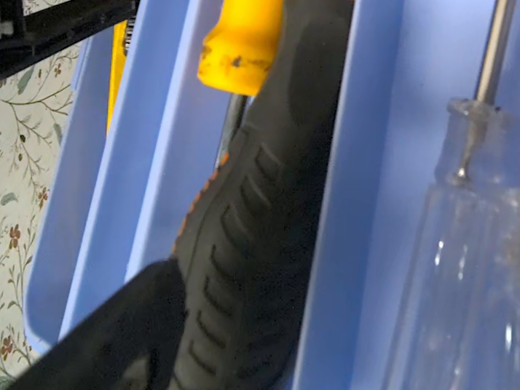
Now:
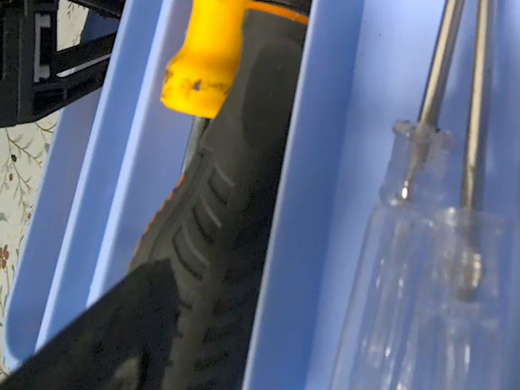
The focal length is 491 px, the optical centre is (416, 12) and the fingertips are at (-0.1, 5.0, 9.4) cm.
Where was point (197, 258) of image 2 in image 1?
[246, 237]
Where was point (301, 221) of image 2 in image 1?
[351, 201]
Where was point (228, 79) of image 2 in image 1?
[269, 56]
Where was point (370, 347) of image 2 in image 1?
[430, 329]
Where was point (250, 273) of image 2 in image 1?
[301, 252]
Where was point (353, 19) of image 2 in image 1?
out of view
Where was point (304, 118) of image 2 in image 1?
[352, 96]
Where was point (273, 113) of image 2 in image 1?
[319, 91]
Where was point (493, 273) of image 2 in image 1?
out of view
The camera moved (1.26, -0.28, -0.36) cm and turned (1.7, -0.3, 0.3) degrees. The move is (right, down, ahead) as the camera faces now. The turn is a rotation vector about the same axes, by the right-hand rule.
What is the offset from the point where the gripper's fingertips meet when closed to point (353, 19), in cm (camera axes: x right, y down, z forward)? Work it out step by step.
In image 1: out of view, so can't triangulate
Depth by eye ≈ 16.6 cm
Right of the camera = (x − centre x) × depth ÷ focal length = (353 − 416) × 16.6 ÷ 491 = -2.1 cm
Down from the camera = (y − centre y) × depth ÷ focal length = (19 − 12) × 16.6 ÷ 491 = 0.2 cm
From the fingertips = (right, down, depth) − fingertips = (-2.1, 0.2, 16.6) − (-0.1, 5.0, 9.4) = (-2.0, -4.8, 7.2) cm
Between the fingers? no
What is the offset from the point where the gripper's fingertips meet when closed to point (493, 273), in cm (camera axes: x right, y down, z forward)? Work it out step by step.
In image 1: out of view, so can't triangulate
Depth by eye ≈ 10.9 cm
Right of the camera ≈ 1.7 cm
Down from the camera ≈ 5.5 cm
From the fingertips = (right, down, depth) − fingertips = (1.7, 5.5, 10.9) − (-0.1, 5.0, 9.4) = (1.8, 0.5, 1.5) cm
Between the fingers? maybe
